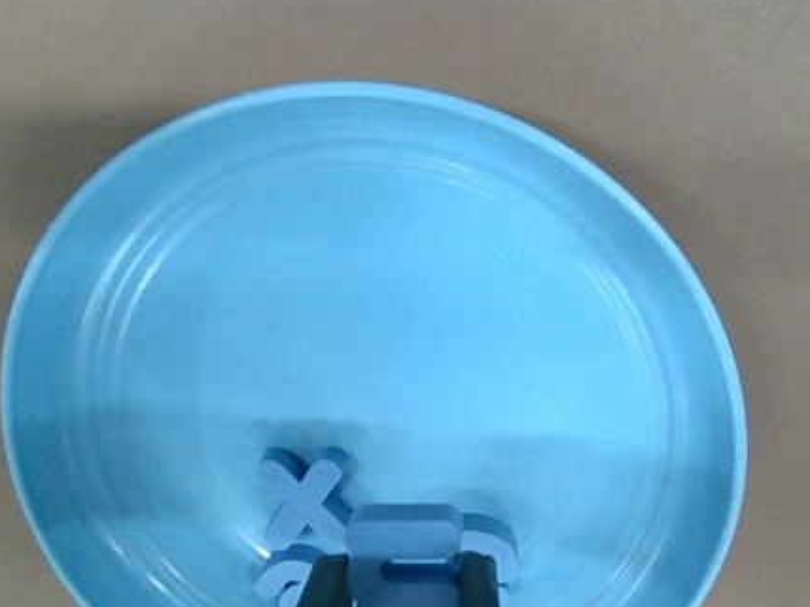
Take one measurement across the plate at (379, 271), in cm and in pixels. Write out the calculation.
Real size: about 19.5 cm
Opposite edges: (2, 387), (734, 370)
Size in the image = sqrt((734 - 2)^2 + (387 - 370)^2) = 732 px
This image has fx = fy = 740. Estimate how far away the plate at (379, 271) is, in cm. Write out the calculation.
Distance from the camera = focal length * real size / size in the image = 740 * 19.5 / 732 = 19.7 cm
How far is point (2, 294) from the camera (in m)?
0.226
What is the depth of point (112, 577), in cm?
22.1
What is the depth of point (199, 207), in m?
0.198
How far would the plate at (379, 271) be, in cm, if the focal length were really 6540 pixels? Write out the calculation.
Distance from the camera = focal length * real size / size in the image = 6540 * 19.5 / 732 = 174.2 cm
